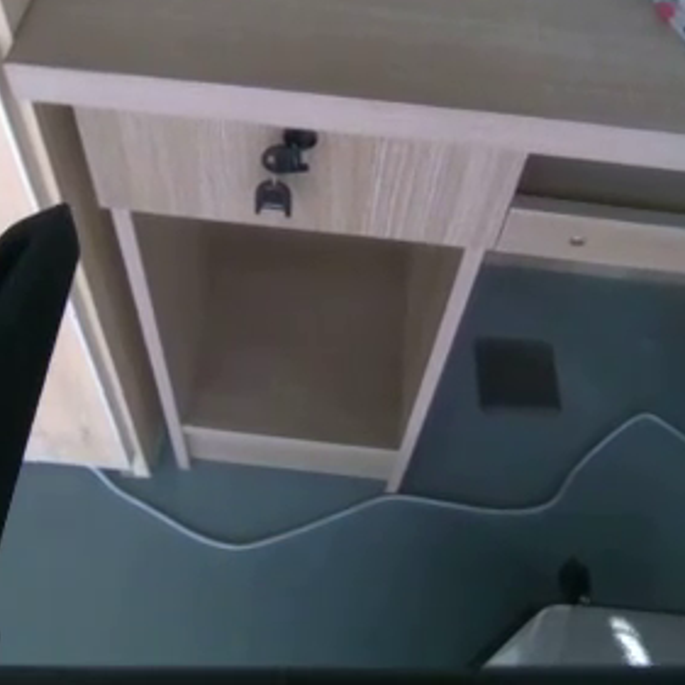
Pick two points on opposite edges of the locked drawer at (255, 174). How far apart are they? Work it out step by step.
True size ~ 27.5 cm
Endpoints: (89, 158), (508, 200)
Apparent size = sqrt((508 - 89)**2 + (200 - 158)**2) = 421 px
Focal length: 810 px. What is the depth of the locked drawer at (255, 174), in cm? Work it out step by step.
Depth = focal length * true size / apparent size = 810 * 27.5 / 421 = 52.9 cm
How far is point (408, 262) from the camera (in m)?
1.053
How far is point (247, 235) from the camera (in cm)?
106.8
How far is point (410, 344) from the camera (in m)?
0.892
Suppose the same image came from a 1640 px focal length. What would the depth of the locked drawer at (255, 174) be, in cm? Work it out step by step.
Depth = focal length * true size / apparent size = 1640 * 27.5 / 421 = 107.1 cm
